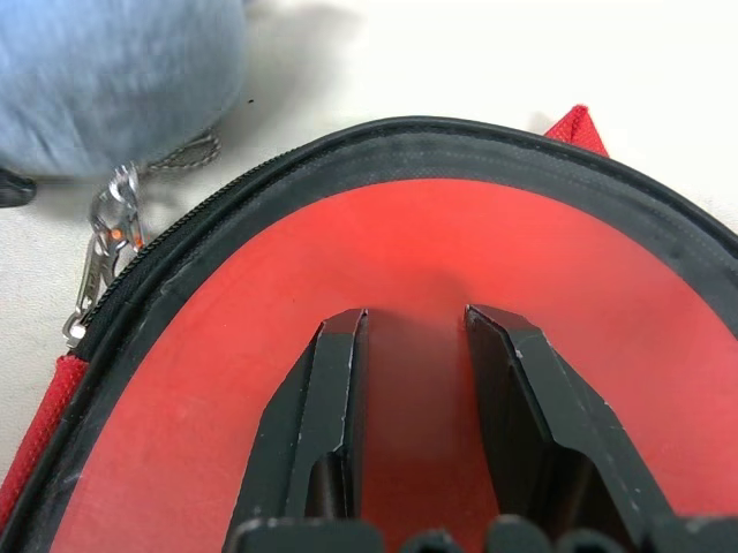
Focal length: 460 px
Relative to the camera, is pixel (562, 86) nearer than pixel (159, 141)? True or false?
false
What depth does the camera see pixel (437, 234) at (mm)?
114 mm
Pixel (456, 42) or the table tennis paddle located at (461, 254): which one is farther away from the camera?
pixel (456, 42)
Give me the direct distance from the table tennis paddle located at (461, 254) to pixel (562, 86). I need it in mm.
79 mm
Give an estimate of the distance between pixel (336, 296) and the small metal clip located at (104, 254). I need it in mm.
58 mm
